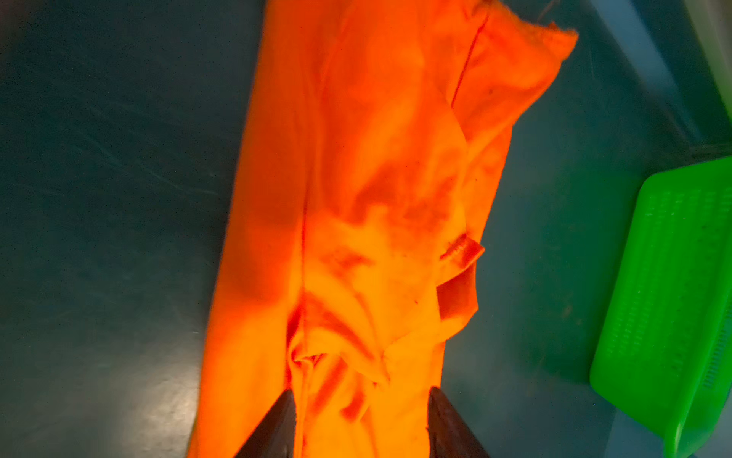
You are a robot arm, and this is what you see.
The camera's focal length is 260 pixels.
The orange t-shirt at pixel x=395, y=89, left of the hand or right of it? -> Right.
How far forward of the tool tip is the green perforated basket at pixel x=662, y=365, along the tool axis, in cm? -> 13.7 cm.
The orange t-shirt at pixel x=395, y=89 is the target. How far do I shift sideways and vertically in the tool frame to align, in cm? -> Right: 1.9 cm / up: 9.0 cm.
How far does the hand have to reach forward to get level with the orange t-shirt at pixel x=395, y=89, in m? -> 0.096 m.
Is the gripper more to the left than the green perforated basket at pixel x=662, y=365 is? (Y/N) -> Y.
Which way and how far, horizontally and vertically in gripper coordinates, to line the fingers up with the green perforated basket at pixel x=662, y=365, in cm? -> Right: 35.3 cm / down: 17.5 cm.
